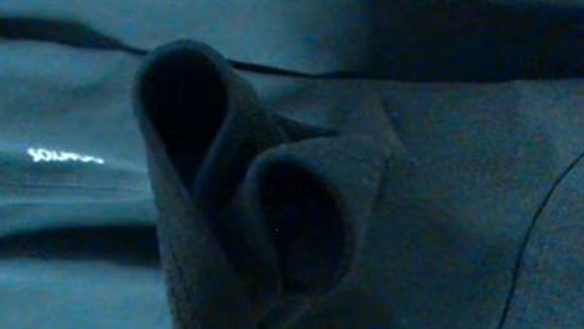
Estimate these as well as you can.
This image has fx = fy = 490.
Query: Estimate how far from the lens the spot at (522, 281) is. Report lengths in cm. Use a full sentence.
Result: From the viewpoint of this photo, the spot at (522, 281) is 19.5 cm away.
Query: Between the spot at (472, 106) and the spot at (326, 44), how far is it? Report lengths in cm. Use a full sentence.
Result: The actual distance between the spot at (326, 44) and the spot at (472, 106) is close to 5.9 cm.
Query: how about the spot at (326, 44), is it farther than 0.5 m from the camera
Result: No
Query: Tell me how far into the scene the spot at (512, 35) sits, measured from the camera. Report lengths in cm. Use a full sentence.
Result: The spot at (512, 35) appears at a camera distance of 19.0 cm.
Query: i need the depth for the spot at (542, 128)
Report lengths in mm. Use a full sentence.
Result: The spot at (542, 128) appears at a camera distance of 188 mm.
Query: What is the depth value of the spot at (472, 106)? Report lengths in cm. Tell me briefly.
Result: The depth of the spot at (472, 106) is 19.0 cm.
